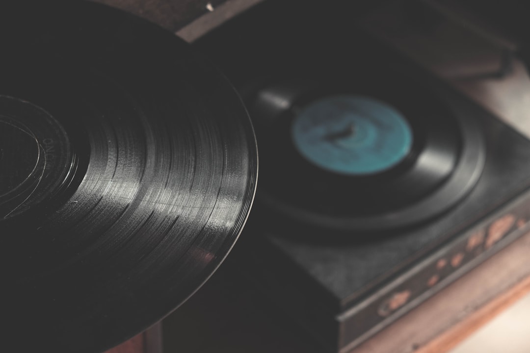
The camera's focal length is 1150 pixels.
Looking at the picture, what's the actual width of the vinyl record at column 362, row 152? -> 16.7 cm.
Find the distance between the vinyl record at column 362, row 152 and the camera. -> 85.2 cm.
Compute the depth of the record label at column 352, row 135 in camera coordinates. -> 86.1 cm.
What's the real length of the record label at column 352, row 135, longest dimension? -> 9.1 cm.
